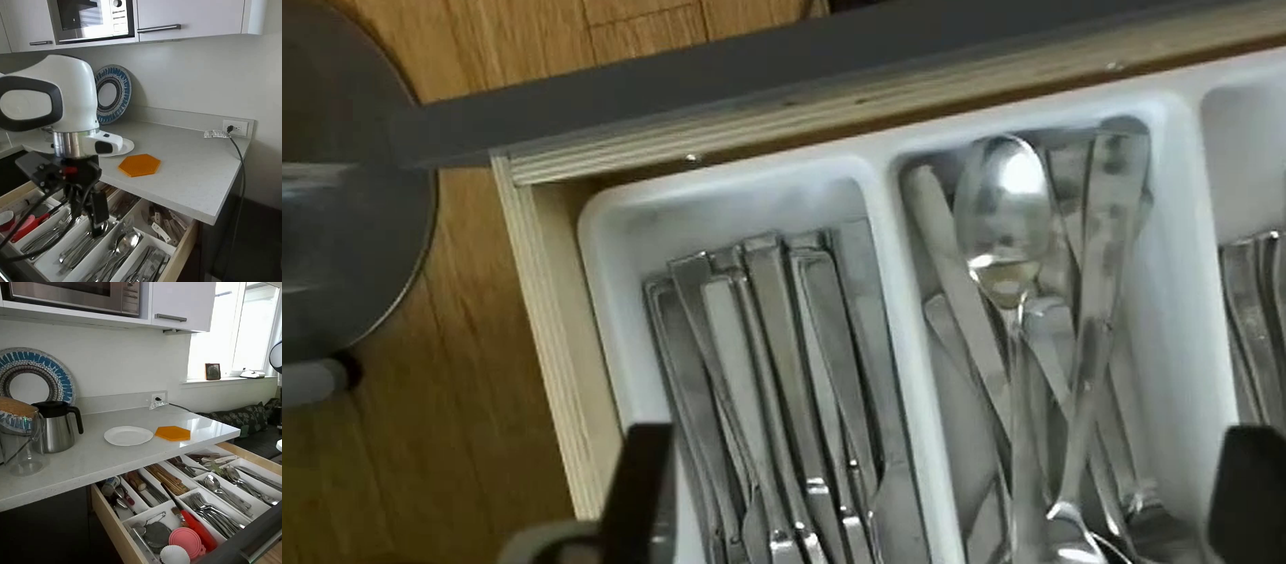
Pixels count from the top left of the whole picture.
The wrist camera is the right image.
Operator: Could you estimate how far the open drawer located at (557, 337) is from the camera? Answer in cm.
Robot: 36.8 cm.
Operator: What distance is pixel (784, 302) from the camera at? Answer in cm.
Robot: 42.8 cm.
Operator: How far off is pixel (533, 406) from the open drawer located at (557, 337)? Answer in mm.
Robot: 875 mm.
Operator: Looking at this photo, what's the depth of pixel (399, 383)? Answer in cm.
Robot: 121.5 cm.
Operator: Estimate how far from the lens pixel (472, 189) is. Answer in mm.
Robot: 1175 mm.
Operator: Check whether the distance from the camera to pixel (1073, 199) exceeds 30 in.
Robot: No.
